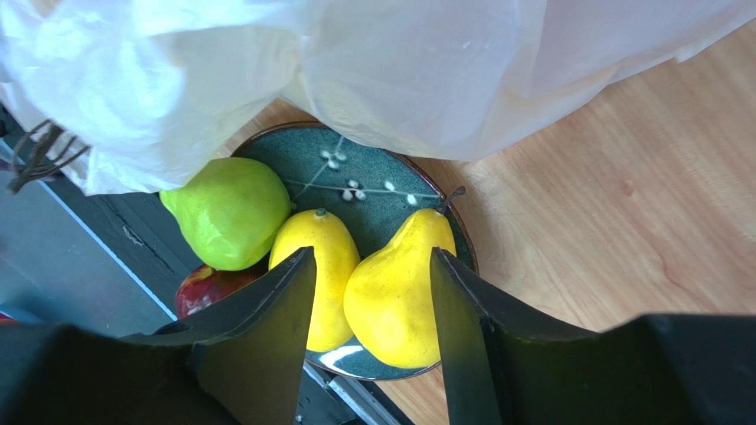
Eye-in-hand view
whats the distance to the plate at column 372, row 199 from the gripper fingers 4.3 inches.
